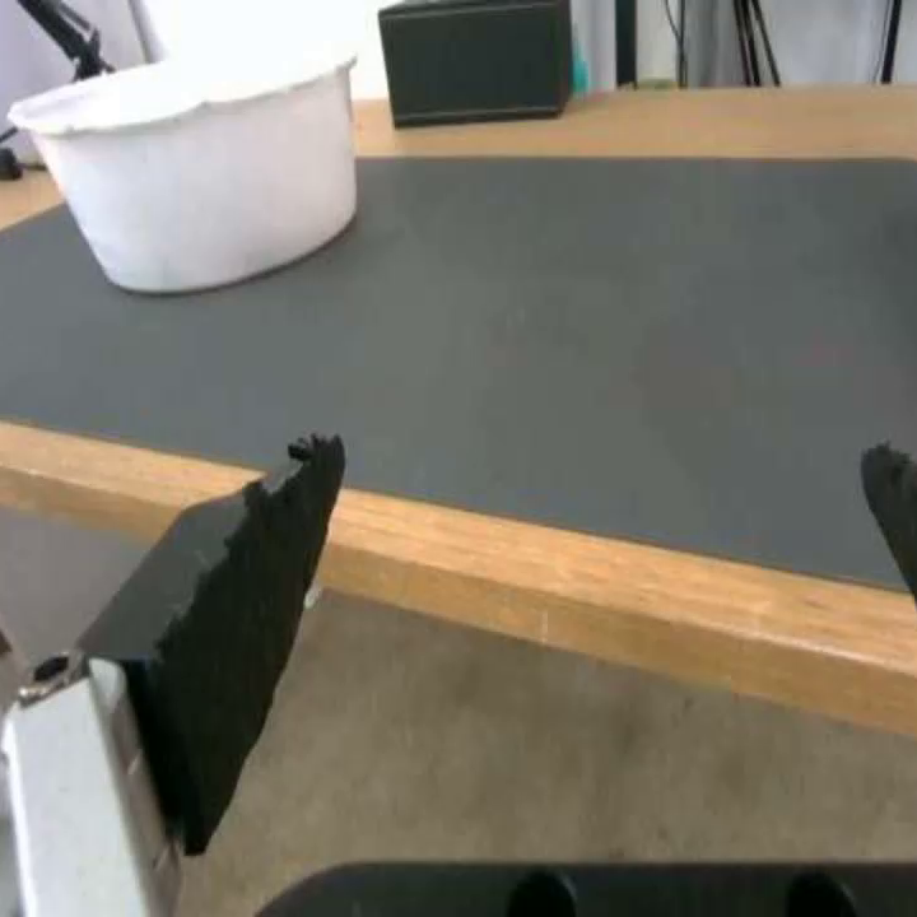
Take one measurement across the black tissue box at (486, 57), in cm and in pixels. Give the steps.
Actual size ~ 21.0 cm
Edge pixels: (386, 64), (571, 52)
Size in pixels = sqrt((571 - 386)**2 + (64 - 52)**2) = 185 px
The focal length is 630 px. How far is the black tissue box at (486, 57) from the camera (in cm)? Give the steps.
Depth = focal length * actual size / size in pixels = 630 * 21.0 / 185 = 71.5 cm
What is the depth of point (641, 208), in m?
0.513
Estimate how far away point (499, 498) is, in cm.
29.1
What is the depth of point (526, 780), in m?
1.069
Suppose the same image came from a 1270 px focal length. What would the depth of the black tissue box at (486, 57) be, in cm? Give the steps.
Depth = focal length * actual size / size in pixels = 1270 * 21.0 / 185 = 144.2 cm
